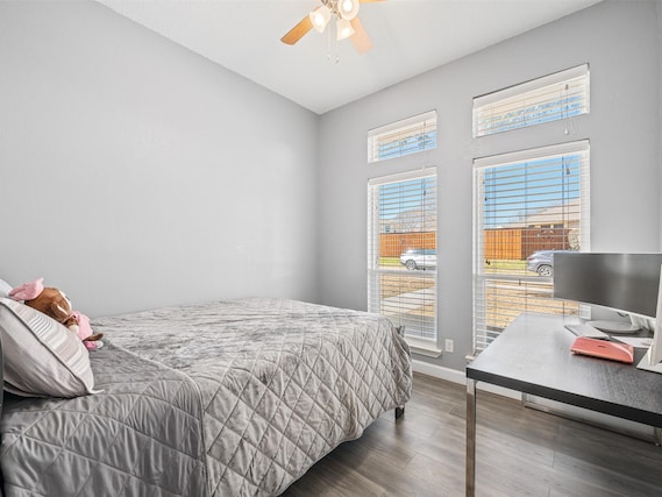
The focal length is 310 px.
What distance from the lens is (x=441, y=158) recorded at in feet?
9.29

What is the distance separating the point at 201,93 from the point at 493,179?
260cm

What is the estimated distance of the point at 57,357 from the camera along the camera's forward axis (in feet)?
2.75

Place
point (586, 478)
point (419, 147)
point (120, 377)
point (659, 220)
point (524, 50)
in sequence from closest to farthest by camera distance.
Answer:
point (120, 377)
point (586, 478)
point (659, 220)
point (524, 50)
point (419, 147)

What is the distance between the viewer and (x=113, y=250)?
2.11m

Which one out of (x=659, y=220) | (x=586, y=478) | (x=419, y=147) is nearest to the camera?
(x=586, y=478)

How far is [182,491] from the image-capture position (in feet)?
3.14

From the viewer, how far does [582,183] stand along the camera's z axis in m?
2.24

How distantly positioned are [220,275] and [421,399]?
1991mm

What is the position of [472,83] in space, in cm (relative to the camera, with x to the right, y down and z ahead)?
(121, -141, 266)

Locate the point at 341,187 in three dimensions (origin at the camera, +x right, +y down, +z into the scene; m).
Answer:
(0.12, -0.70, 3.56)

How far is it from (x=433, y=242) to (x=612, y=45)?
1.77 m

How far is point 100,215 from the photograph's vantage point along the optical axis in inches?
80.7

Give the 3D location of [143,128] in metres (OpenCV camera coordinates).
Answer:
(-1.42, -0.91, 2.27)

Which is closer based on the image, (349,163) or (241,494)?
(241,494)

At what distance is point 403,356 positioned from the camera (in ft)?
6.94

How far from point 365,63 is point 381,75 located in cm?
24

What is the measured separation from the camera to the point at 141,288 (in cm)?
225

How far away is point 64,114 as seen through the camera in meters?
1.90

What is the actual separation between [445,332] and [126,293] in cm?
264

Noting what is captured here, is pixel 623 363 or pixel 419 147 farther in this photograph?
pixel 419 147

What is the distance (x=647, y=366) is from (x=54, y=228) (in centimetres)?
307

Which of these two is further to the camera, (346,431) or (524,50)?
(524,50)
